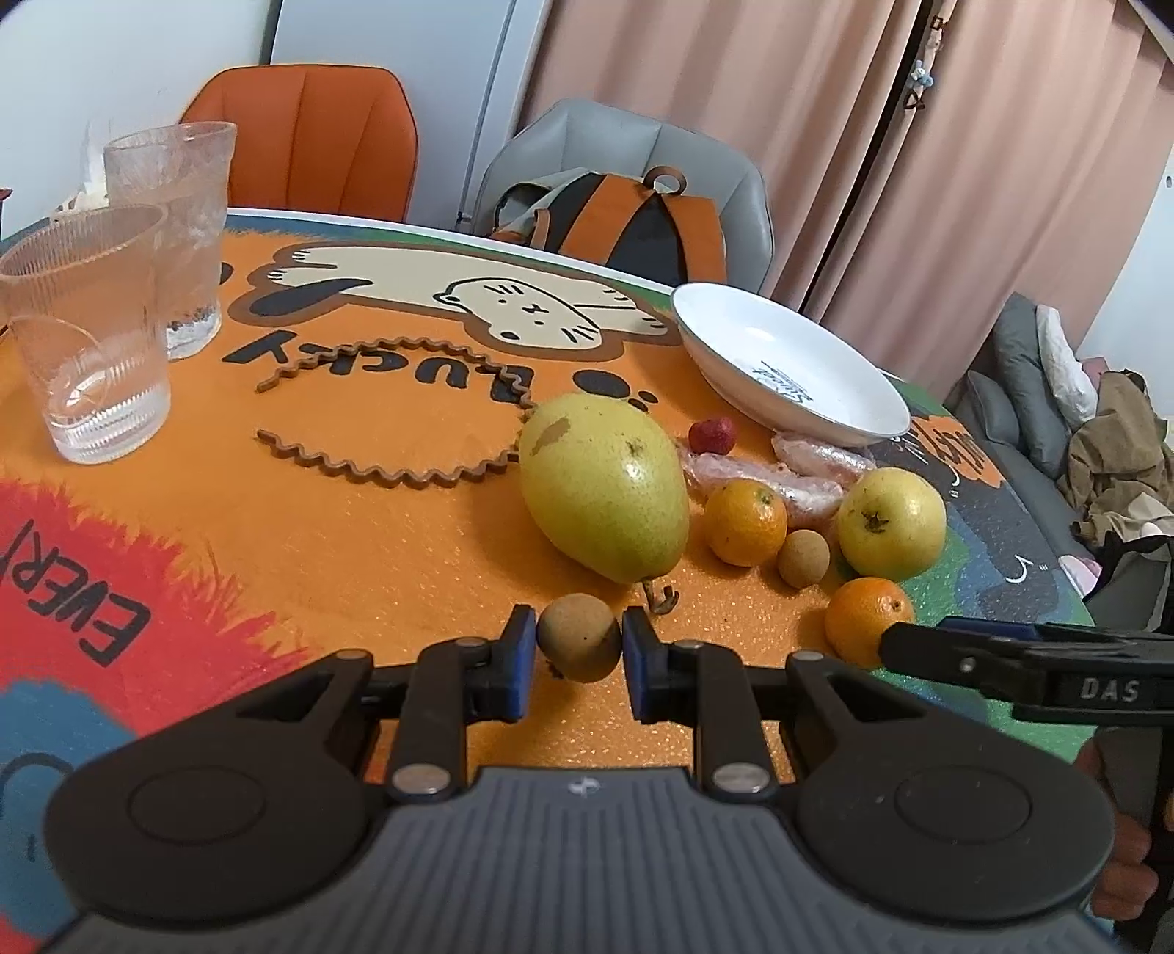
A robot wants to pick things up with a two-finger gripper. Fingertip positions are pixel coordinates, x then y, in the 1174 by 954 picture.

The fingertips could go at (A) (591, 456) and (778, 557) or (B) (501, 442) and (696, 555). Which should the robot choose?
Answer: B

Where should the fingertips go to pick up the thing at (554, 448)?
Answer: [[497, 446], [699, 548]]

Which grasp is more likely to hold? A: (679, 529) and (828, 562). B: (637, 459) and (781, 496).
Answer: A

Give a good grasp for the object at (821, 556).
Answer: [[707, 489], [756, 597]]

